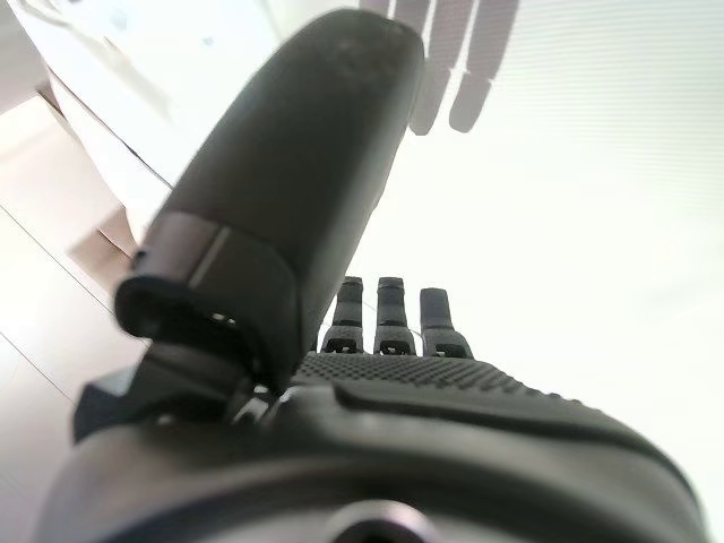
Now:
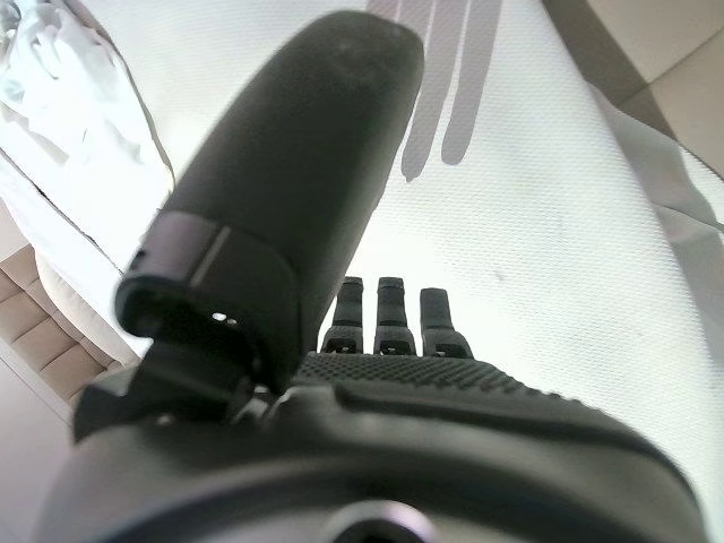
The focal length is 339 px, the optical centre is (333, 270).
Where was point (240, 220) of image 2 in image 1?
on the gripper
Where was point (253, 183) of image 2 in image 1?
on the gripper
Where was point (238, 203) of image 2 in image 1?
on the gripper
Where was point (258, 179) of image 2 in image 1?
on the gripper
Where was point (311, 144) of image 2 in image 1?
on the gripper
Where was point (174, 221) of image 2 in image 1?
on the gripper
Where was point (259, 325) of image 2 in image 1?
on the gripper
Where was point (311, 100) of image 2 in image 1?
on the gripper
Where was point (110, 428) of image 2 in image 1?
on the gripper
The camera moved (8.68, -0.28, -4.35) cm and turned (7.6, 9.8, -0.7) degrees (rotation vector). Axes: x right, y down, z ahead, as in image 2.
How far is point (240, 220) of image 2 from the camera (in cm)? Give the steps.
Match in image 1: it moves with the camera, so can't triangulate
Depth ~ 4.7 cm
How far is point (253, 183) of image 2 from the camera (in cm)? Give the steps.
Match in image 1: it moves with the camera, so can't triangulate
Depth ~ 4.9 cm
